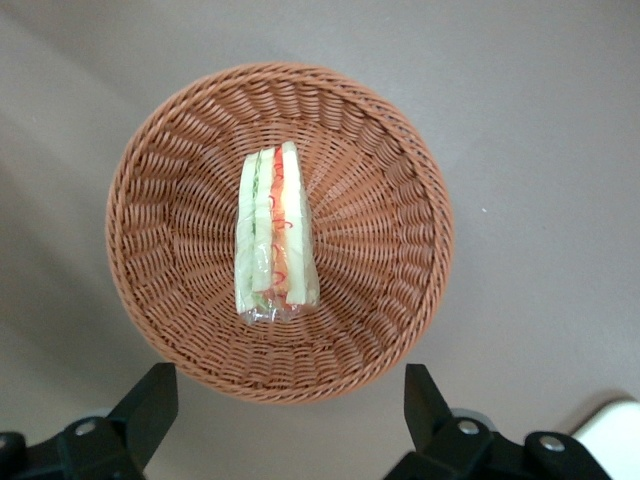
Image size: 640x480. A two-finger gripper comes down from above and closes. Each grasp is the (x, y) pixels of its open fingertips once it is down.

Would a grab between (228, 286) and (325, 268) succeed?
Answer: Yes

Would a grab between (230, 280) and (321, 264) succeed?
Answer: Yes

